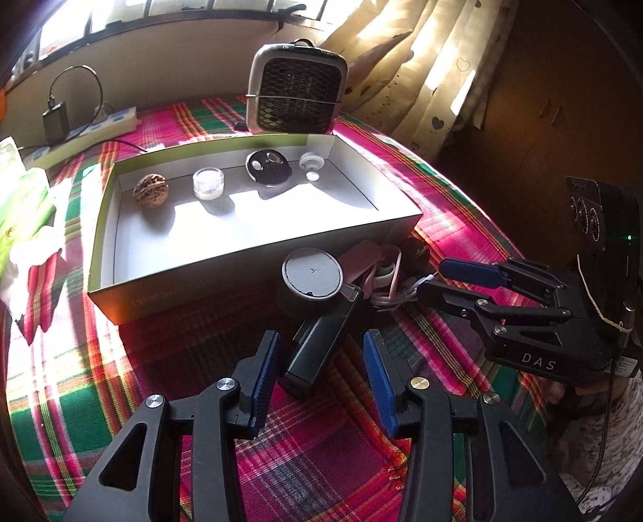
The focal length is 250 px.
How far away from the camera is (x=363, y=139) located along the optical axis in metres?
0.367

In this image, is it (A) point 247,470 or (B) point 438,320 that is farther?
(B) point 438,320

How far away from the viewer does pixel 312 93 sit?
0.237 m

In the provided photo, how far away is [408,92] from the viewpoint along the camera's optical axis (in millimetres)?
564

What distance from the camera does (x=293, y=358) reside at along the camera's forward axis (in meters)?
0.110

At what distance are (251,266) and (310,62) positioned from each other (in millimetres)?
244

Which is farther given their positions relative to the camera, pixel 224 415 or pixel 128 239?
pixel 128 239

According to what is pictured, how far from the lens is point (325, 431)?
0.364 feet

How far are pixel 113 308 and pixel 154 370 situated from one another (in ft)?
0.133

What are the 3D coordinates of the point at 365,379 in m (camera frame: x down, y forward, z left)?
(0.062, 0.134, -0.026)

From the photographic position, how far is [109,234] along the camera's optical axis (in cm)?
12.7

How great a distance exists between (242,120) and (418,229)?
1.006 ft

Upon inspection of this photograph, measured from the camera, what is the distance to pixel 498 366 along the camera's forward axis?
0.160 metres

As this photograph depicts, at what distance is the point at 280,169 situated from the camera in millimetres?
219

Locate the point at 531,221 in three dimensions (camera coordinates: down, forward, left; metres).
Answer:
(-0.196, 0.672, -0.800)

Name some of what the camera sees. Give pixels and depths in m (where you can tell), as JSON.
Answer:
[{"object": "clear jar", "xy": [208, 183]}, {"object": "walnut", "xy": [151, 191], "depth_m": 0.152}, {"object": "power strip", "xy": [107, 124]}, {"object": "black round case", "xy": [268, 167], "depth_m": 0.212}, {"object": "white box", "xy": [201, 289], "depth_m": 0.127}, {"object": "small heater", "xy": [297, 94], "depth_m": 0.234}]

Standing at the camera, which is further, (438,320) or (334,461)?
(438,320)

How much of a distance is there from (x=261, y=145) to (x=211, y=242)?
12.3 cm
